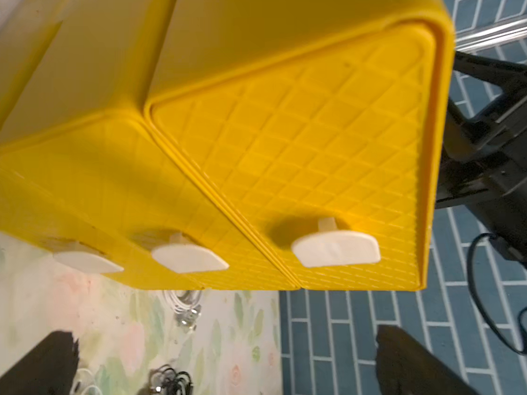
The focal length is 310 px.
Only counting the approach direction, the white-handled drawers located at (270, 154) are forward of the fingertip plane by 0.9 inches.
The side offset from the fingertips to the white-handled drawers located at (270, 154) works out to 0.5 inches to the right.
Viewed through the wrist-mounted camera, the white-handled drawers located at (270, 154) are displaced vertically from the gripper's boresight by 1.8 inches up.
